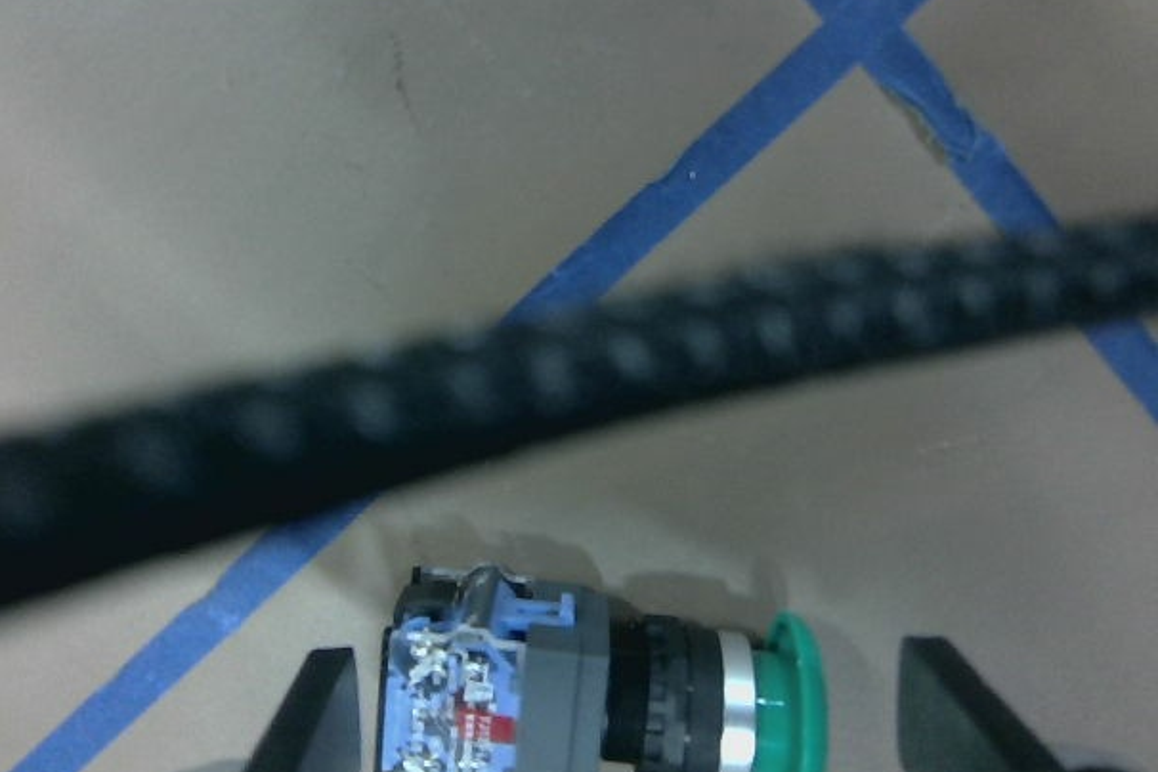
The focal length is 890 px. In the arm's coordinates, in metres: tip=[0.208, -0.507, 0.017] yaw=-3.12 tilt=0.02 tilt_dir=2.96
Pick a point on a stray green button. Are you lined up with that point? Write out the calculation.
Stray green button: pixel (585, 725)
Where the gripper would land: (619, 657)
Error right in the image ≈ -0.007 m
Error up in the image ≈ -0.008 m
Image right, in the arm's axes = (cos(yaw), sin(yaw)) = (cos(-3.12), sin(-3.12)) = (-1.000, -0.022)
Image up, in the arm's axes = (-sin(yaw), cos(yaw)) = (0.022, -1.000)
Move = error right · image right + error up · image up = -0.007 · (-1.000, -0.022) + (-0.008) · (0.022, -1.000) = (0.007, 0.008) m
New position = tip + move = (0.208, -0.507) + (0.007, 0.008) = (0.215, -0.499) m
Length of the move = √(0.007² + 0.008²) = 0.011 m
Lined up (within 0.02 m)? 0.011 < 0.02, so yes
